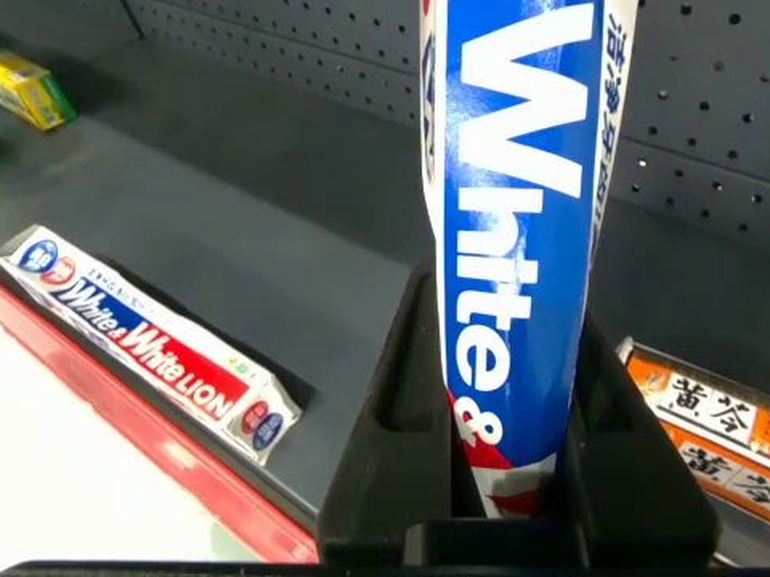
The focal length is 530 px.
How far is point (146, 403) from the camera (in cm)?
30.4
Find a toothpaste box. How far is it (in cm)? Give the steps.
Location: (217, 383)
Opposite edges: (125, 364), (167, 308)
Span in pixels = sqrt((167 - 125)^2 + (364 - 308)^2) = 70 px
Physical span ≈ 3.5 cm
Depth = focal length * physical span / span in pixels = 530 * 3.5 / 70 = 26.5 cm
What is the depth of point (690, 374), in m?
0.221
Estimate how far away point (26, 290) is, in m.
0.356
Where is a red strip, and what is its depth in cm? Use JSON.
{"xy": [278, 539], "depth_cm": 26.2}
